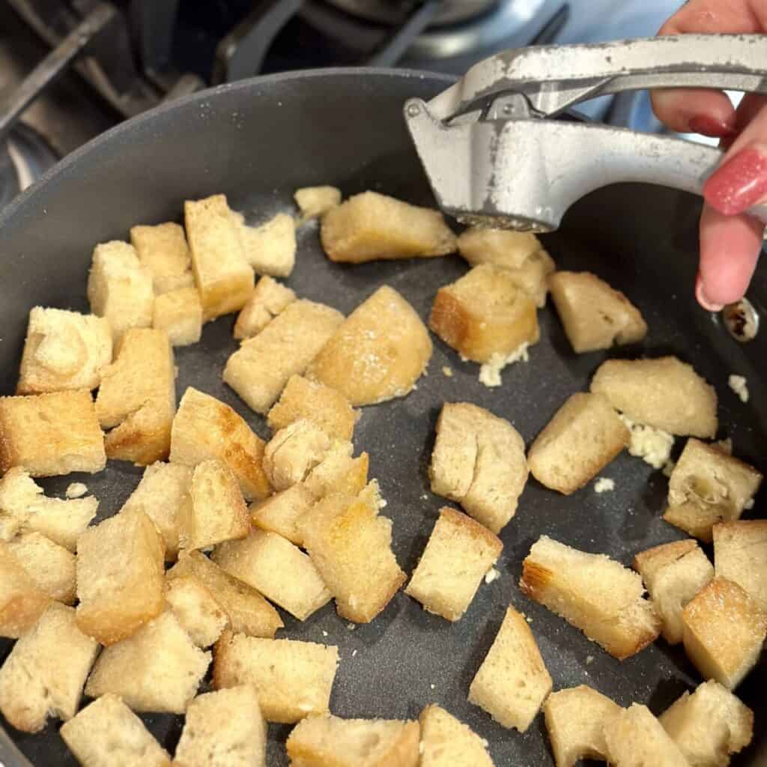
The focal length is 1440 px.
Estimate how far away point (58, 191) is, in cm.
37.4
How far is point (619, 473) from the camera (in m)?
0.40
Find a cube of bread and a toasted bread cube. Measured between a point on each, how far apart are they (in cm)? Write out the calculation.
Cube of bread: at (120, 577), depth ≈ 33.9 cm
Toasted bread cube: at (592, 595), depth ≈ 36.1 cm
Offset in the image plane ≈ 11.4 cm
Depth offset = 36.1 − 33.9 = 2.2 cm
Total distance = √(offset in the image plane² + depth offset²) = √(11.4² + 2.2²) = 11.6 cm
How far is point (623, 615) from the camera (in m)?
0.36
